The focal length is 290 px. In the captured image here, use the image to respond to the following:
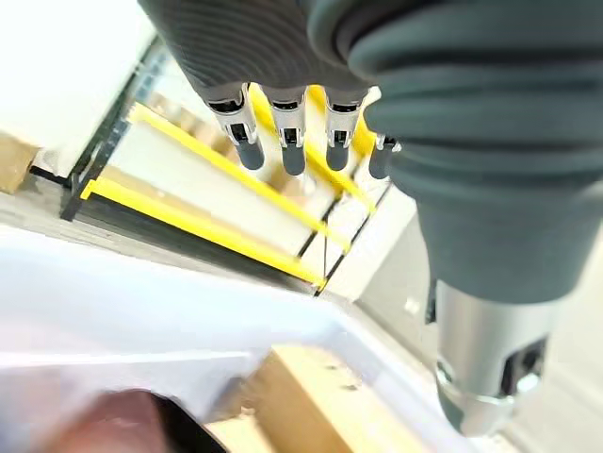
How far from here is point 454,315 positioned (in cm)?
7.0

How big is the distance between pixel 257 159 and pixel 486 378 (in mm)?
159

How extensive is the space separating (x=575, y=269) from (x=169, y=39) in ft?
0.35

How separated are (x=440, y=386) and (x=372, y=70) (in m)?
0.08

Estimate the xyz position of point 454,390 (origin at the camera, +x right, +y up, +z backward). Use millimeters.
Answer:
(39, -39, -79)

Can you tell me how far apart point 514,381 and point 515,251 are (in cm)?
3.6

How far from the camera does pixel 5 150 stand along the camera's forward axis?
865 millimetres

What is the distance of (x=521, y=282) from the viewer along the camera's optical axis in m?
0.06

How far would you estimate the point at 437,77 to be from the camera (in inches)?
1.93

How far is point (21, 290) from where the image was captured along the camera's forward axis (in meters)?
0.17

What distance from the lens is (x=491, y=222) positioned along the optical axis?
0.181 feet

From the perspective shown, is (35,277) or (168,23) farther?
(35,277)

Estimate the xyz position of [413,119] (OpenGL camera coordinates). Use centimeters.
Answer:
(2.0, 2.3, -5.6)

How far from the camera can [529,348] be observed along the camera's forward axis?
0.07 m

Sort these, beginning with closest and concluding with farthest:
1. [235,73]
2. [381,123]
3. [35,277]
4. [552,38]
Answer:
[552,38]
[381,123]
[235,73]
[35,277]

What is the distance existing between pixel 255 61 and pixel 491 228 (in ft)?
0.24

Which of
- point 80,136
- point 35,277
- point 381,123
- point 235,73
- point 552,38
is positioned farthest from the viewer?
point 80,136

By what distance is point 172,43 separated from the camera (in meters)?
0.08

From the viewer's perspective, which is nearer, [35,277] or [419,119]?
[419,119]

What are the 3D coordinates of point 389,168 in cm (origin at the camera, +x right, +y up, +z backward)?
(1.9, 1.8, -7.0)

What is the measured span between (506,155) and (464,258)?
2.2cm

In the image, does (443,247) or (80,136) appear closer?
(443,247)

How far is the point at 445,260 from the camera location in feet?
0.22
